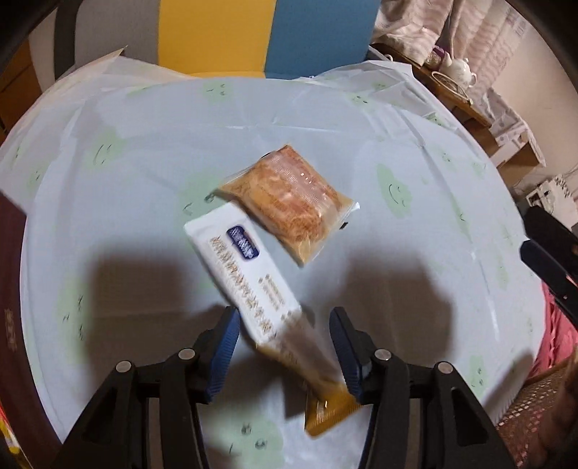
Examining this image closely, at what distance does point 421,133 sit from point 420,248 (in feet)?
0.780

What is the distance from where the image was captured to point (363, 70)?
56.0 cm

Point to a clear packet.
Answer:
(289, 199)

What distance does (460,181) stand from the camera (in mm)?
274

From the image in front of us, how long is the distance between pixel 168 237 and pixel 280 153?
4.17 inches

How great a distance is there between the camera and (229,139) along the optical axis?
0.633 feet

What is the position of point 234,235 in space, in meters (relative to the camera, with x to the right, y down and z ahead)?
(-0.036, 0.000, 0.145)

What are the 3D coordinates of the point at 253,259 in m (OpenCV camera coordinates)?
(-0.023, 0.016, 0.140)

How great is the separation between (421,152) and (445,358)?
0.887 feet

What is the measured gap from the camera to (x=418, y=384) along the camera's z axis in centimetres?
5.4

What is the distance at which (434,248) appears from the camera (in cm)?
19.5

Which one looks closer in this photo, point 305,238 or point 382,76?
point 305,238

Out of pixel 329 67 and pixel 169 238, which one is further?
pixel 329 67

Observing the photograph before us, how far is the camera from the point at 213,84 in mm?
235

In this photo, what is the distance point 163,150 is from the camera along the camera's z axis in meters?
0.172

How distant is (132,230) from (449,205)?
1.126ft

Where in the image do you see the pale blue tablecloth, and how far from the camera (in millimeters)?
(126,217), 138 millimeters

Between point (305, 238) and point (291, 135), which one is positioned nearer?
point (305, 238)

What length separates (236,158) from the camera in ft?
0.604
